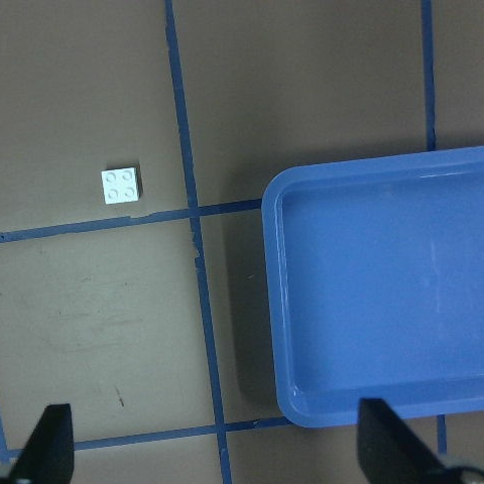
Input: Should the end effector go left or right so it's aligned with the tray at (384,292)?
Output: Right
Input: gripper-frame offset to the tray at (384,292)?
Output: Right by 20.2cm / down by 3.0cm / forward by 32.4cm
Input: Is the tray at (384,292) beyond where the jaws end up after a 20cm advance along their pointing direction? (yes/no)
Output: Yes
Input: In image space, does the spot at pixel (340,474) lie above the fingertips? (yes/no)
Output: No
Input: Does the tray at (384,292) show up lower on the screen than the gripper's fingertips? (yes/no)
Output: No
